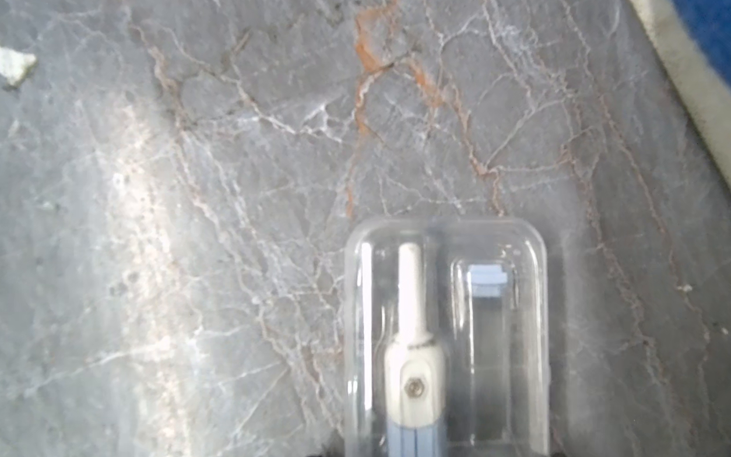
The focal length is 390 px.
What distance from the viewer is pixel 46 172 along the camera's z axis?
107 millimetres

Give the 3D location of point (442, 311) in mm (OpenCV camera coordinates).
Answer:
(19, 19, 93)

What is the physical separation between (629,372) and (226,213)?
0.359ft

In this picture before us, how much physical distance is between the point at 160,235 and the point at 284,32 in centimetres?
5.6

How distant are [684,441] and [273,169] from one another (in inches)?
4.92

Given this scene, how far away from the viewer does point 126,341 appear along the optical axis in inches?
4.03

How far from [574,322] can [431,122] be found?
2.39 inches

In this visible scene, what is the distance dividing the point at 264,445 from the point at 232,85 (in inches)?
3.26

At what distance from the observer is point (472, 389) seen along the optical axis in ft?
0.294

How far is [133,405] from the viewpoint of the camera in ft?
0.331

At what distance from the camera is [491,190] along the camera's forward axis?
99 mm

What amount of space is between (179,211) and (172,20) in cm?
4.4

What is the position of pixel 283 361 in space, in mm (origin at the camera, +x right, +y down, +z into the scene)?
(-19, 31, 99)

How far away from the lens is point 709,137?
9.5cm

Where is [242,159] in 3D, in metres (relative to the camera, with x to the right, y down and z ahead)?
(-0.029, -0.015, 0.105)

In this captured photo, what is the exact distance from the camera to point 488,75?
4.02 inches

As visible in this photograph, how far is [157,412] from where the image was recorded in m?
0.100

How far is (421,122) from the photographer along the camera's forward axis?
10.2cm
